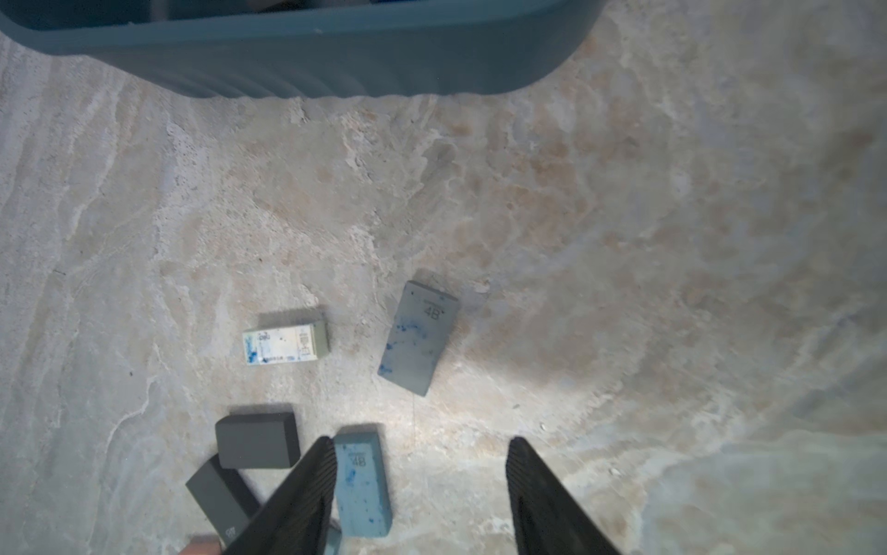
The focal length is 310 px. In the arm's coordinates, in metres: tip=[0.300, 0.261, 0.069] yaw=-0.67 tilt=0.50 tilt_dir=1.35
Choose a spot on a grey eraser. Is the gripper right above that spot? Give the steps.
Grey eraser: at (417, 339)
Where the gripper would land: (452, 389)
Error right in the image ≈ -0.014 m
Error up in the image ≈ 0.023 m
Image right, in the arm's axes = (cos(yaw), sin(yaw)) = (cos(-0.67), sin(-0.67)) = (0.784, -0.621)
Image up, in the arm's axes = (-sin(yaw), cos(yaw)) = (0.621, 0.784)
Move = error right · image right + error up · image up = -0.014 · (0.784, -0.621) + 0.023 · (0.621, 0.784) = (0.003, 0.027) m
Target = tip + move = (0.300, 0.261) + (0.003, 0.027) = (0.303, 0.288) m
Distance to move = √(0.003² + 0.027²) = 0.027 m
Lined up (within 0.02 m)? 0.027 ≥ 0.02, so no
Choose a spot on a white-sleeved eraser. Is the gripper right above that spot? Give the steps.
White-sleeved eraser: at (285, 343)
Where the gripper would land: (452, 389)
Error right in the image ≈ -0.081 m
Error up in the image ≈ 0.018 m
Image right, in the arm's axes = (cos(yaw), sin(yaw)) = (cos(-0.67), sin(-0.67)) = (0.784, -0.621)
Image up, in the arm's axes = (-sin(yaw), cos(yaw)) = (0.621, 0.784)
Move = error right · image right + error up · image up = -0.081 · (0.784, -0.621) + 0.018 · (0.621, 0.784) = (-0.052, 0.064) m
Target = tip + move = (0.300, 0.261) + (-0.052, 0.064) = (0.248, 0.325) m
Distance to move = √((-0.052)² + 0.064²) = 0.082 m
Lined up (within 0.02 m)? 0.082 ≥ 0.02, so no
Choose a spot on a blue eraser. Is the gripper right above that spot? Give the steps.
Blue eraser: at (361, 482)
Where the gripper would land: (452, 389)
Error right in the image ≈ -0.042 m
Error up in the image ≈ -0.044 m
Image right, in the arm's axes = (cos(yaw), sin(yaw)) = (cos(-0.67), sin(-0.67)) = (0.784, -0.621)
Image up, in the arm's axes = (-sin(yaw), cos(yaw)) = (0.621, 0.784)
Move = error right · image right + error up · image up = -0.042 · (0.784, -0.621) + (-0.044) · (0.621, 0.784) = (-0.060, -0.008) m
Target = tip + move = (0.300, 0.261) + (-0.060, -0.008) = (0.240, 0.253) m
Distance to move = √((-0.060)² + (-0.008)²) = 0.061 m
Lined up (within 0.02 m)? 0.061 ≥ 0.02, so no
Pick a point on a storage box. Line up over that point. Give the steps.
Storage box: at (336, 63)
Where the gripper would land: (452, 389)
Error right in the image ≈ -0.033 m
Error up in the image ≈ 0.117 m
Image right, in the arm's axes = (cos(yaw), sin(yaw)) = (cos(-0.67), sin(-0.67)) = (0.784, -0.621)
Image up, in the arm's axes = (-sin(yaw), cos(yaw)) = (0.621, 0.784)
Move = error right · image right + error up · image up = -0.033 · (0.784, -0.621) + 0.117 · (0.621, 0.784) = (0.047, 0.112) m
Target = tip + move = (0.300, 0.261) + (0.047, 0.112) = (0.347, 0.373) m
Distance to move = √(0.047² + 0.112²) = 0.121 m
Already lined up (within 0.02 m)? 0.121 ≥ 0.02, so no
